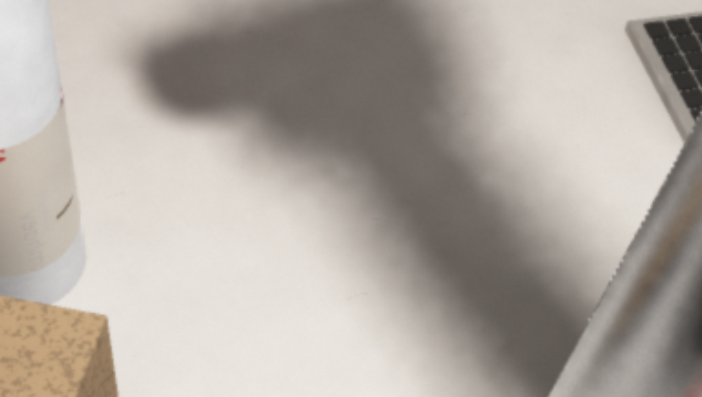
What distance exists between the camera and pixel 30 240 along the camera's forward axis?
2.742 ft

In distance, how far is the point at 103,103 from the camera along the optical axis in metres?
1.008

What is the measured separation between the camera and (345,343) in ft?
2.901

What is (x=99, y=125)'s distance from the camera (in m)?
0.994

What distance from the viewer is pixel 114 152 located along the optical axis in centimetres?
97.8

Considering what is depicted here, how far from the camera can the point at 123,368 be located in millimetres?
864
